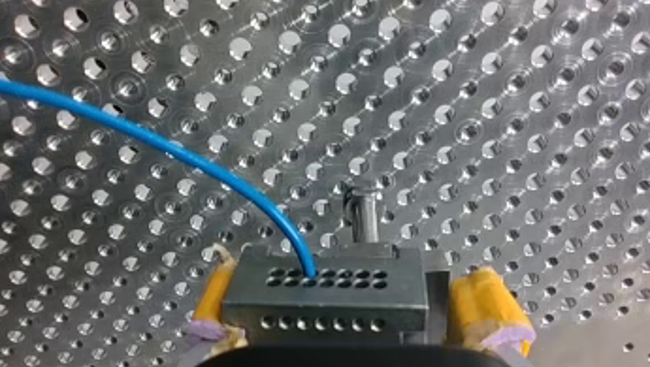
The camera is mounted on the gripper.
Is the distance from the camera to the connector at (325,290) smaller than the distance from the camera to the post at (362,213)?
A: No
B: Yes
B
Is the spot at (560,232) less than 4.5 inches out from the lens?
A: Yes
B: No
B
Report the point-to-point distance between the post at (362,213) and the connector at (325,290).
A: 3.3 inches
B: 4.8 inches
B
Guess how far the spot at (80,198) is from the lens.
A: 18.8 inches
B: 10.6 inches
B
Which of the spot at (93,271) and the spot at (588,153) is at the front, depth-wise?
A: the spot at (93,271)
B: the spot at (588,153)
B
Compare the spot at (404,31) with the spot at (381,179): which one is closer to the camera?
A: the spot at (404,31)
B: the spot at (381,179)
A
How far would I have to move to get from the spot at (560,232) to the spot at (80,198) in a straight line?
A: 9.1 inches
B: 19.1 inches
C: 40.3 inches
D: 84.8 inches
A
